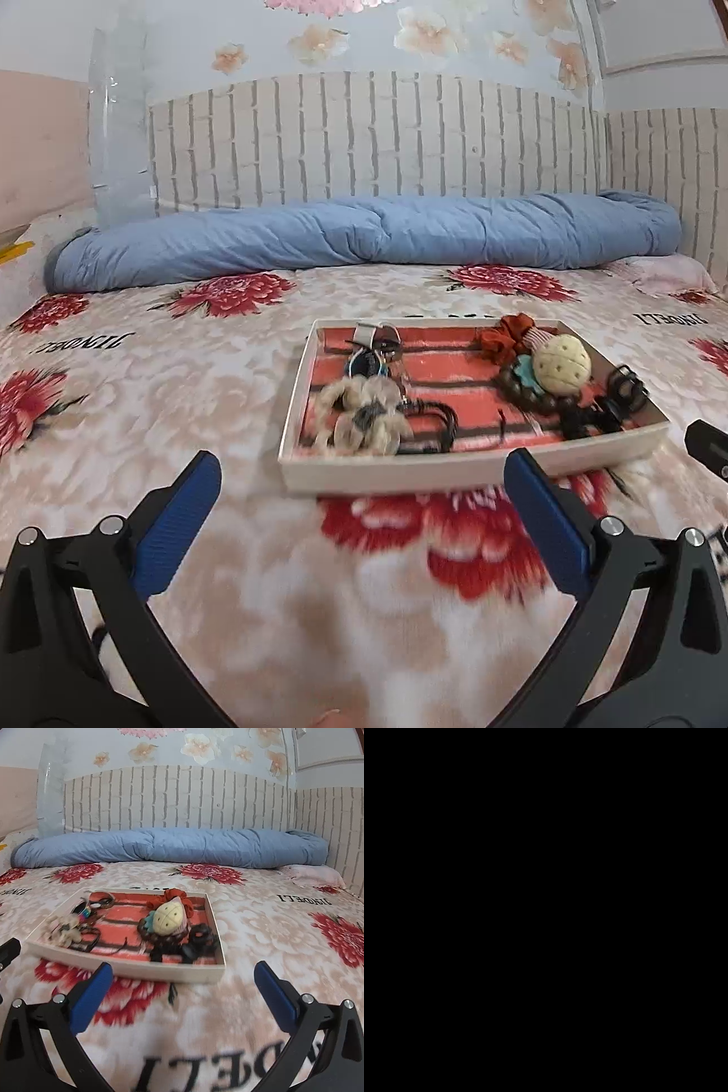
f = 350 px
Work out how far the shallow white tray at pixel 451,473 is from the camera's viewpoint.
Answer: Estimated at 21.4 centimetres.
Work out how far the red scrunchie at pixel 506,333 is from the camera's viewpoint.
Answer: Estimated at 38.9 centimetres.
Work out how far the cream ball ornament at pixel 562,362 is from the camera's viewpoint.
Answer: Estimated at 27.9 centimetres.
Work out how far the rolled blue quilt at pixel 361,235 is from the camera's viewpoint.
Answer: Estimated at 75.6 centimetres.
Work out how far the floral bedspread at pixel 137,426 is from the camera's viewpoint.
Answer: Estimated at 28.1 centimetres.
Work out how far the spot at 156,199 is from the camera's viewpoint.
Answer: Estimated at 102.0 centimetres.
